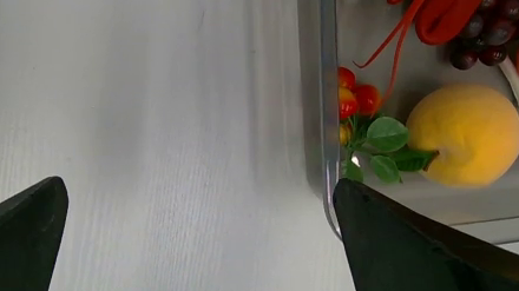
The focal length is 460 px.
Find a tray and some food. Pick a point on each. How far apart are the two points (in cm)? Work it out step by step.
Tray: pixel (311, 21), depth ≈ 28.5 cm
Food: pixel (465, 133), depth ≈ 32.0 cm
Gap across the image ≈ 13.5 cm
Depth gap = 32.0 - 28.5 = 3.5 cm
Distance = √(gap across the image² + depth gap²) = √(13.5² + 3.5²) = 13.9 cm
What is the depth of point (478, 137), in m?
0.318
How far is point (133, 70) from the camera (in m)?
0.335
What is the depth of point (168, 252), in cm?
34.3
